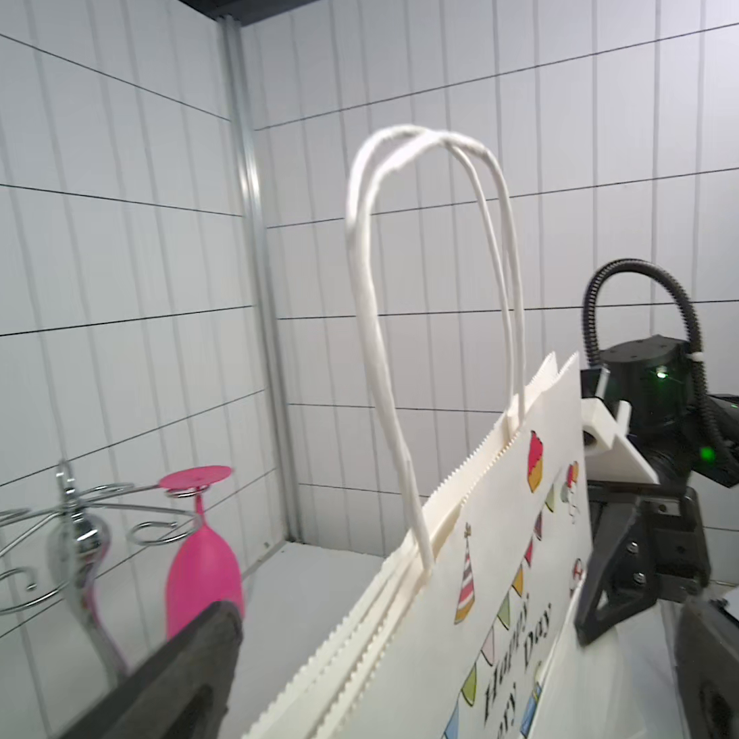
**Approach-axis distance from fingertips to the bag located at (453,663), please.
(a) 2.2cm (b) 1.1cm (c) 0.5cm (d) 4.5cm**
a

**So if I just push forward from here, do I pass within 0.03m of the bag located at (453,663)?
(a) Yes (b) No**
b

